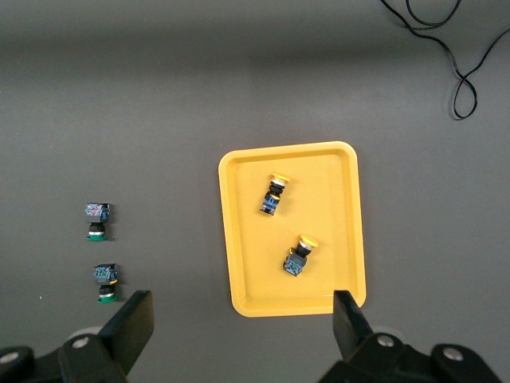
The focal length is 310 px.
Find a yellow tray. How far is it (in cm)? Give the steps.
Pixel: (319, 207)
Opposite edges: (285, 146), (301, 313)
Size in the image = √((301 - 285)² + (313 - 146)²) = 168 px
Physical size ≈ 33.2 cm
Depth = focal length × physical size / size in the image = 310 × 33.2 / 168 = 61.3 cm
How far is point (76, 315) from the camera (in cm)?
68.9
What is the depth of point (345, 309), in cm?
12.8
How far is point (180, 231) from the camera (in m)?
0.651
